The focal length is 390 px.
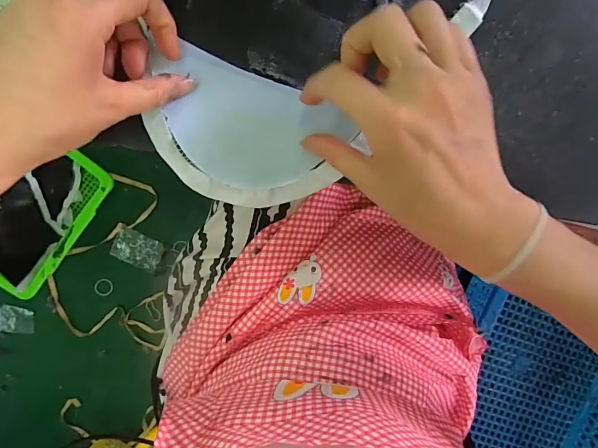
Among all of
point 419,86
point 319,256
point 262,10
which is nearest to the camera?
point 419,86

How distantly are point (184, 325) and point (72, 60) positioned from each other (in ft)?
0.978

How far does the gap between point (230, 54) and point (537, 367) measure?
66.5cm

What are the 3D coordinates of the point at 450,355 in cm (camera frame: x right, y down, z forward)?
(15.5, 13.5, 38.8)

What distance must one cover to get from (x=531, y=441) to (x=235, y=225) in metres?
0.633

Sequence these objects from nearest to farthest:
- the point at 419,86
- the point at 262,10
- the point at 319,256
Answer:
the point at 419,86 → the point at 262,10 → the point at 319,256

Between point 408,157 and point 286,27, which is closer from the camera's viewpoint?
point 408,157

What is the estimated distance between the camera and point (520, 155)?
0.285 m

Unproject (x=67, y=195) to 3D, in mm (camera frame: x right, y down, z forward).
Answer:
(-580, -72, 990)

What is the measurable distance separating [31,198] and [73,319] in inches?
13.13

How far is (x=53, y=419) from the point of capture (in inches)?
42.03

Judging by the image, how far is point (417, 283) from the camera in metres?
0.388

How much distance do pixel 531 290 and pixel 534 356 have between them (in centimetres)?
49.5

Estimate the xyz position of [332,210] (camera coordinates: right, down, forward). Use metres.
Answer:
(0.036, -0.013, 0.406)

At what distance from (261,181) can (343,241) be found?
142 millimetres

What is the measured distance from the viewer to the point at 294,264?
15.44 inches

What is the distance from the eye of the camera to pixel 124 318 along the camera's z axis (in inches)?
40.85

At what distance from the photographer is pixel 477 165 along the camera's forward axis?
20.4 cm

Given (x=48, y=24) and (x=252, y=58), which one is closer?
(x=48, y=24)

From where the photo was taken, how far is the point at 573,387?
61.7 cm

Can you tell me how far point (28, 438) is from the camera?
1.103 metres

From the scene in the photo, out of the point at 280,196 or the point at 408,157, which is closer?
the point at 408,157

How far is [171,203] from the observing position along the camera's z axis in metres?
1.020
